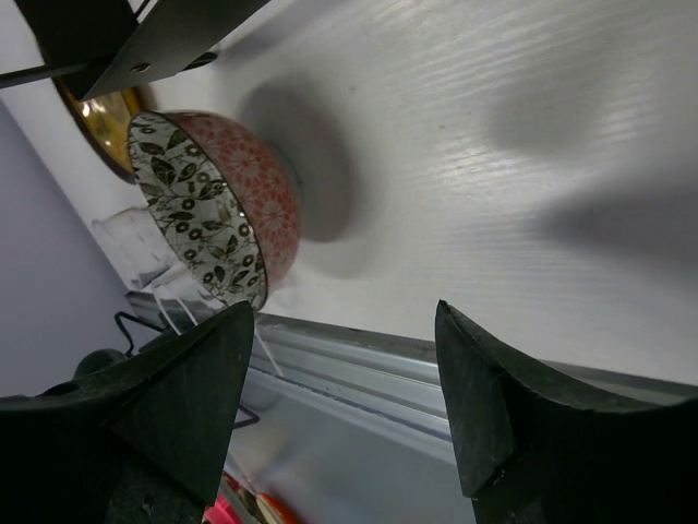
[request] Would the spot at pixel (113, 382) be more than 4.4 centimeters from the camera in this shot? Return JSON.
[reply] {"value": true}
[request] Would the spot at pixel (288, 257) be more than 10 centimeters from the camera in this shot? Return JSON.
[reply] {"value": true}
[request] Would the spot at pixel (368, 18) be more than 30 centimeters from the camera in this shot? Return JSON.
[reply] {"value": false}
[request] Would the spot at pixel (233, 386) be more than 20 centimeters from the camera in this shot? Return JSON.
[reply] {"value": false}
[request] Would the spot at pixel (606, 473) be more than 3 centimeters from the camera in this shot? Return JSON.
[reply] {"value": true}
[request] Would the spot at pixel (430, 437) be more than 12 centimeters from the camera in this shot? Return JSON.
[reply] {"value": true}
